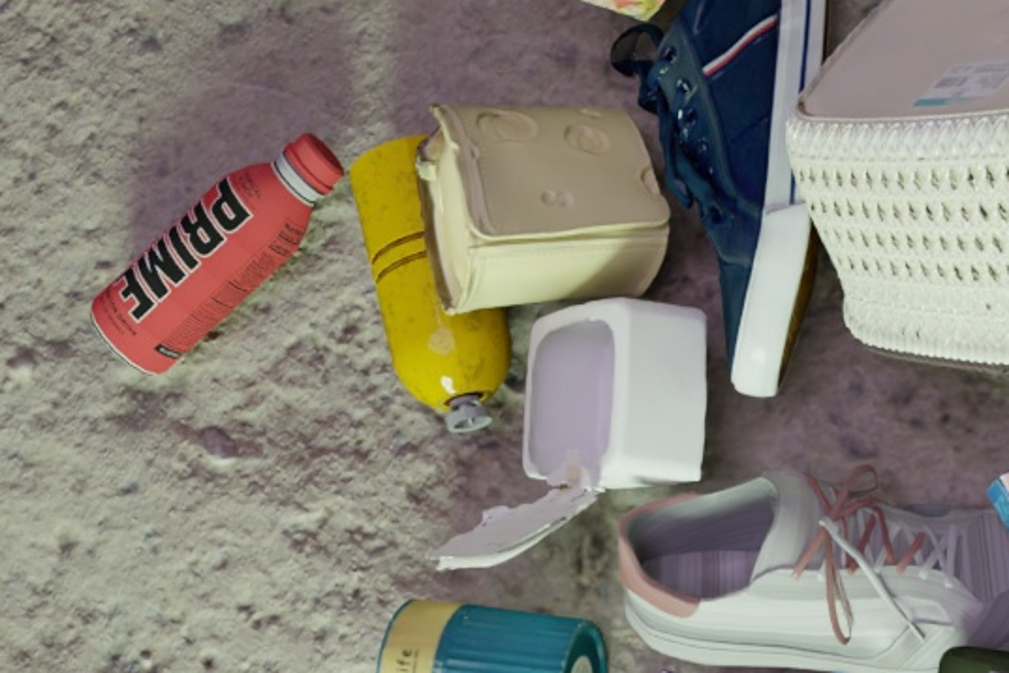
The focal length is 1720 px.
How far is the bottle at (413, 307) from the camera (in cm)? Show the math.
Endpoints: (400, 138), (473, 431)
True span: about 17.3 cm
Span in the image = sqrt((473 - 400)^2 + (431 - 138)^2) = 302 px
Depth = focal length * true span / span in the image = 1720 * 17.3 / 302 = 98.5 cm
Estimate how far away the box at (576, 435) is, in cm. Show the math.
Endpoints: (435, 565), (703, 315)
True span: about 19.4 cm
Span in the image = sqrt((703 - 435)^2 + (565 - 315)^2) = 367 px
Depth = focal length * true span / span in the image = 1720 * 19.4 / 367 = 90.9 cm
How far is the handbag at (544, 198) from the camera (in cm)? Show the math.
Endpoints: (425, 212), (671, 212)
True span: about 13.4 cm
Span in the image = 671 - 425 = 246 px
Depth = focal length * true span / span in the image = 1720 * 13.4 / 246 = 93.7 cm
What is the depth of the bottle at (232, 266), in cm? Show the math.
Endpoints: (115, 349), (330, 148)
True span: about 18.0 cm
Span in the image = sqrt((330 - 115)^2 + (349 - 148)^2) = 294 px
Depth = focal length * true span / span in the image = 1720 * 18.0 / 294 = 105.3 cm
